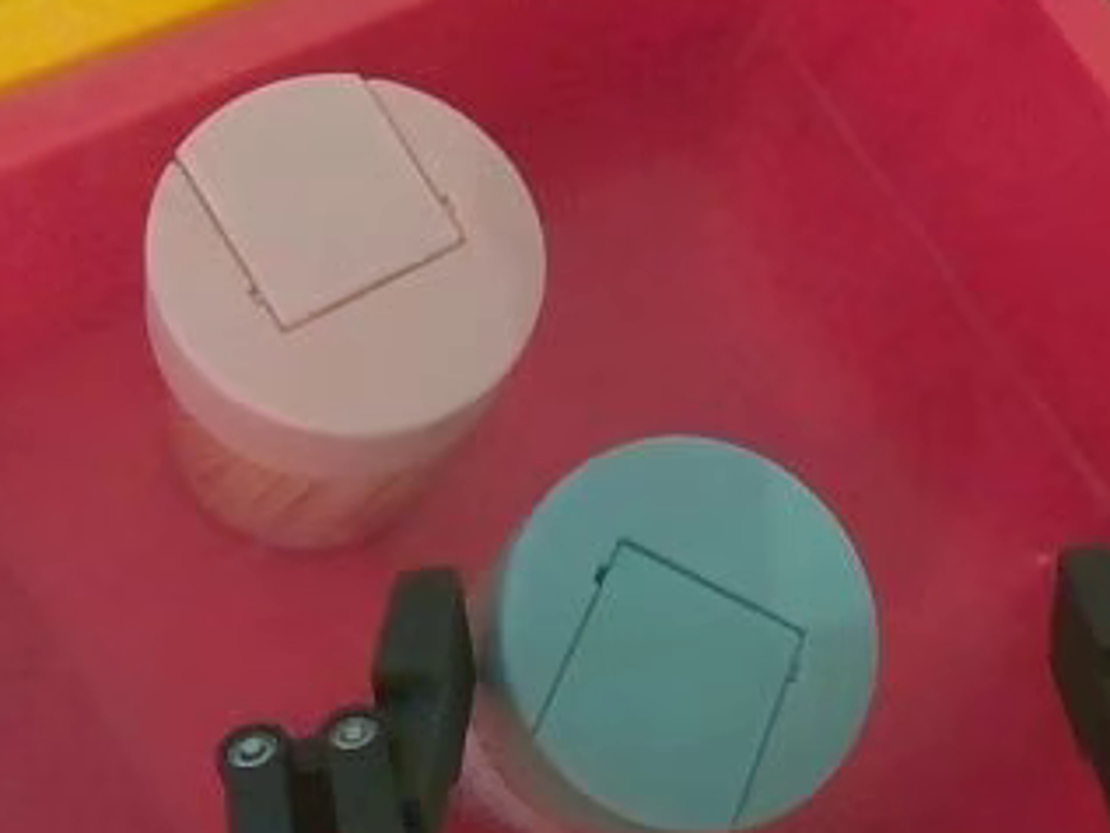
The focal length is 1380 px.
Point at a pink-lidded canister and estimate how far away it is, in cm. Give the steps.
Pixel: (344, 243)
Opposite edges: (148, 311), (537, 311)
Size in the image = 537 - 148 = 389 px
Actual size: about 4.7 cm
Distance = focal length * actual size / size in the image = 1380 * 4.7 / 389 = 16.7 cm
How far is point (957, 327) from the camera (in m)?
0.295
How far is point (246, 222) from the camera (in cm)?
17.0
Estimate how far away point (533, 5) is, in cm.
23.0
